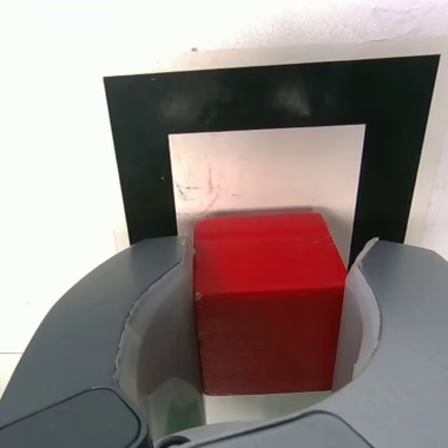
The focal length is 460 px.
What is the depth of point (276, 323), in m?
0.12
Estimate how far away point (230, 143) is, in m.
0.15
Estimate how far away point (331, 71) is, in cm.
13.4
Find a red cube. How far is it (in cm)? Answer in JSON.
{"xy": [269, 271], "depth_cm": 12.1}
